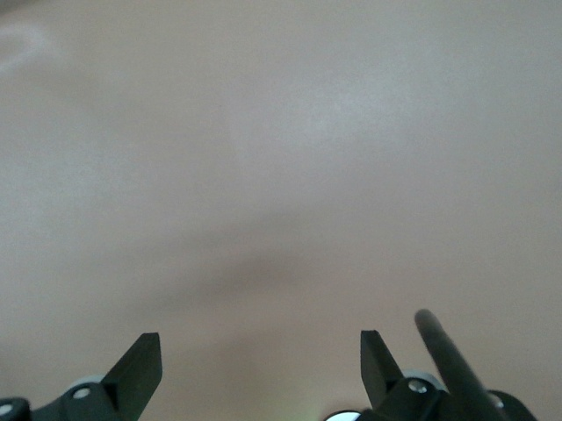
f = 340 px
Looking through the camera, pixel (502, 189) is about 25 inches away.
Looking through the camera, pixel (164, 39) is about 24 inches away.
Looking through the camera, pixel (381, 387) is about 5 inches away.
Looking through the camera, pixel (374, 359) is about 5 inches away.
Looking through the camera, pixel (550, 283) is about 26 inches away.
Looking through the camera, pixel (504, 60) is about 23 inches away.
